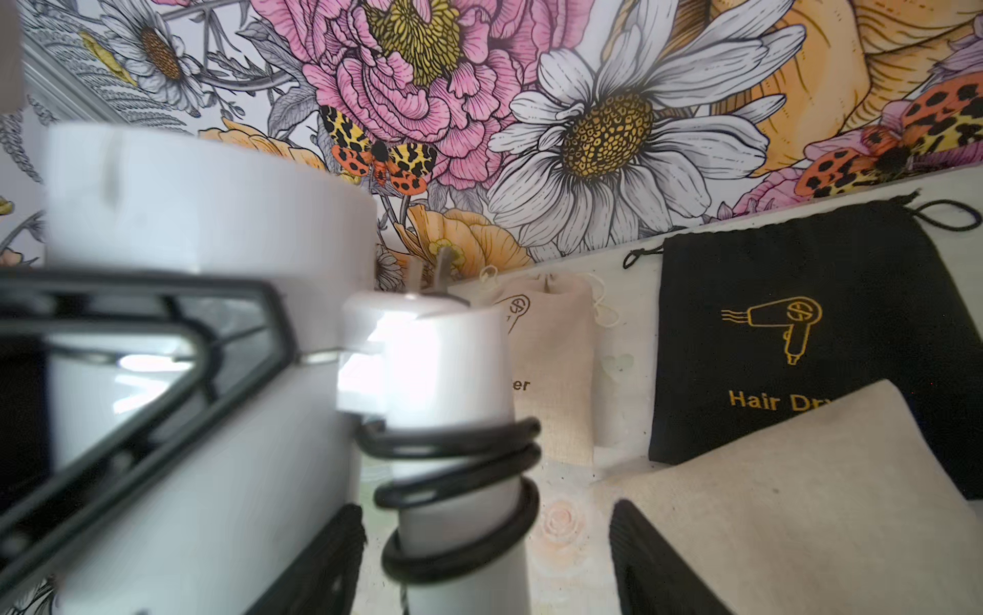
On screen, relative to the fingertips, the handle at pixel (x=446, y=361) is higher.
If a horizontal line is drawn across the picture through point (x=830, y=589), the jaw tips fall above it.
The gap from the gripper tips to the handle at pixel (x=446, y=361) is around 4.6 centimetres.
